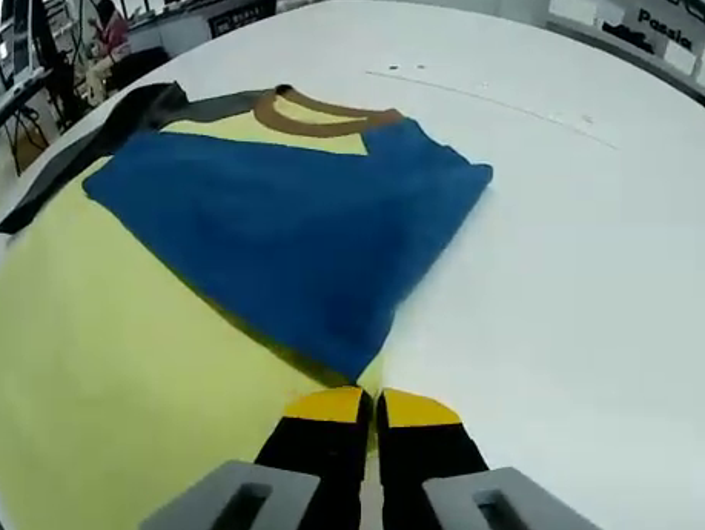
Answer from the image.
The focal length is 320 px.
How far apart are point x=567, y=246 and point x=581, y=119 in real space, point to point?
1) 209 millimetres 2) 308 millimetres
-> 1
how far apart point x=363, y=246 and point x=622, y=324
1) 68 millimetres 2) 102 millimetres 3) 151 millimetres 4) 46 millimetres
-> 3
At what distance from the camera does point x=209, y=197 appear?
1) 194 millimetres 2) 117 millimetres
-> 1
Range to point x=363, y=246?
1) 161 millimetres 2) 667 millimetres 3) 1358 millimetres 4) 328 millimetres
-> 1
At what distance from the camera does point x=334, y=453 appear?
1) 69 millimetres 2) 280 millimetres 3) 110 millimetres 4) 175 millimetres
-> 1
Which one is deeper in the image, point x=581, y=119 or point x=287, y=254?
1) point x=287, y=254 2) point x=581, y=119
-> 2
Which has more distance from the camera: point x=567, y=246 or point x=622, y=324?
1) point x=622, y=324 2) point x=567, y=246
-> 2
